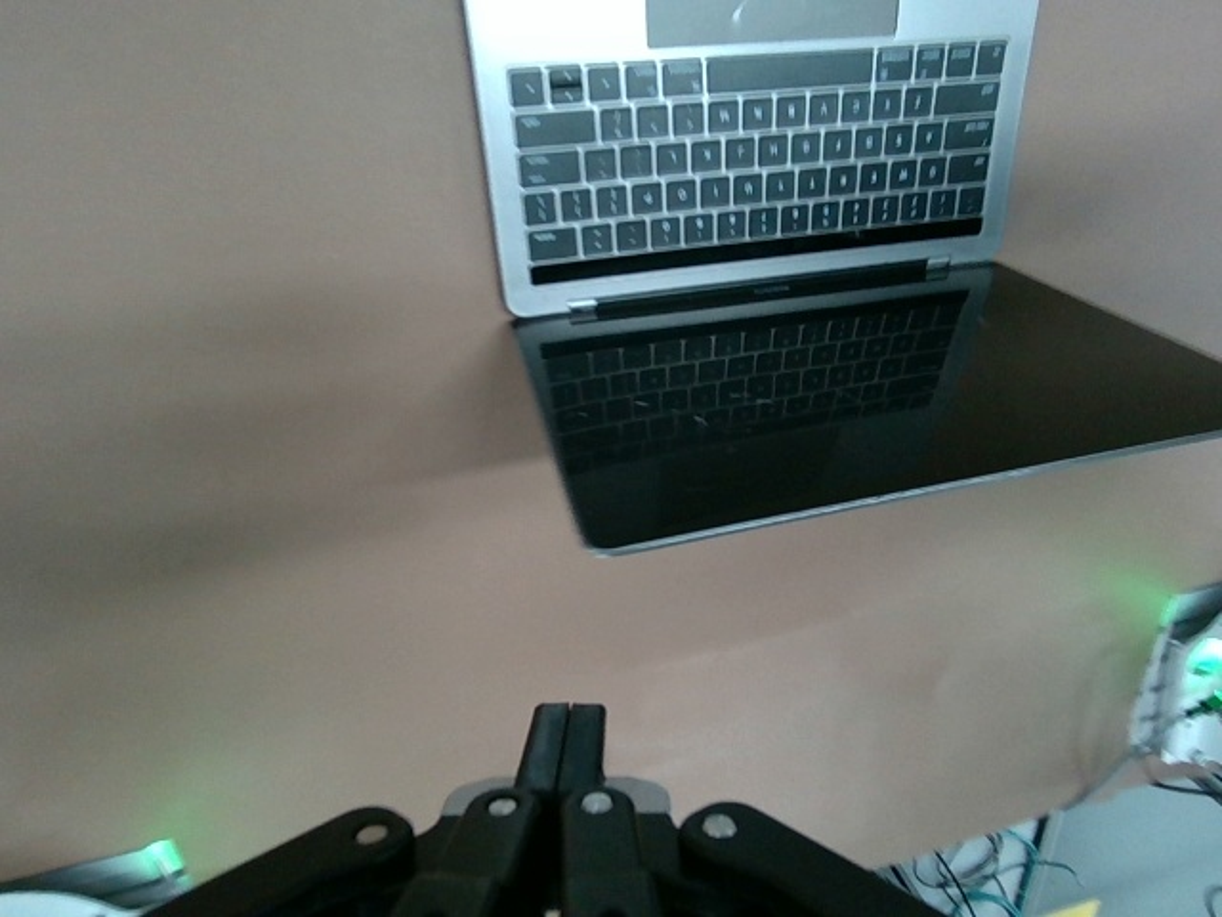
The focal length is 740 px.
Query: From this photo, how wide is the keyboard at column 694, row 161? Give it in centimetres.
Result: 10.0
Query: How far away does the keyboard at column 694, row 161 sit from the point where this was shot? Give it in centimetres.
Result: 38.5
